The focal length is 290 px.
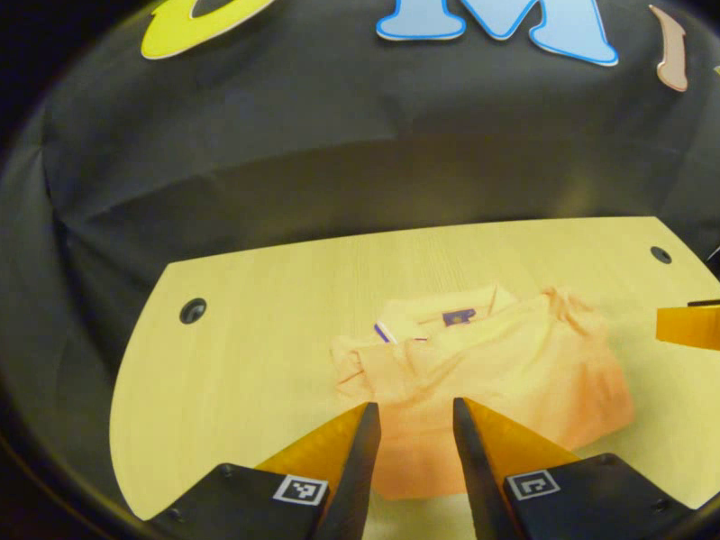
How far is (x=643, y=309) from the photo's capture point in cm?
26.8

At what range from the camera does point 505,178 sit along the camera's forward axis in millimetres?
459

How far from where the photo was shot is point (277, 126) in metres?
0.422

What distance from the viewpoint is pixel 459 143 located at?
0.423m

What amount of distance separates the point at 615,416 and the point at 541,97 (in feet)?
1.788

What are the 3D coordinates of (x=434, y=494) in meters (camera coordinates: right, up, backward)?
(0.054, -0.230, -0.177)

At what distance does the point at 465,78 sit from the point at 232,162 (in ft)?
1.416

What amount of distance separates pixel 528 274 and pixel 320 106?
448mm

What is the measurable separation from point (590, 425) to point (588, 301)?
203 mm

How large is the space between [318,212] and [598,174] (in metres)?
0.587

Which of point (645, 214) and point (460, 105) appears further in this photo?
point (645, 214)

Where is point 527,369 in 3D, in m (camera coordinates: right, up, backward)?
(0.164, -0.114, -0.237)

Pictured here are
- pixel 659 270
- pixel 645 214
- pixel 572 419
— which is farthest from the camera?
pixel 645 214

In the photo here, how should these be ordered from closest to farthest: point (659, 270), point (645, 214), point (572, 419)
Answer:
point (572, 419), point (659, 270), point (645, 214)

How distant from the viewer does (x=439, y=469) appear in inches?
7.78

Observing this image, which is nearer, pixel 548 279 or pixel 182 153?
pixel 548 279

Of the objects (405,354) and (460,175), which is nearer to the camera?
(405,354)

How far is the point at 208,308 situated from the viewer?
0.495 metres

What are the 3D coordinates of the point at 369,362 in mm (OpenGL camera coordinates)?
(7, -117, -305)

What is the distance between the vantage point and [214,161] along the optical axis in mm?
462

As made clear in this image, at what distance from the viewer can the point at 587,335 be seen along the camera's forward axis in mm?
255

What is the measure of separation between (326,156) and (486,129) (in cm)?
27.6

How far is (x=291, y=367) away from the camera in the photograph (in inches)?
14.47
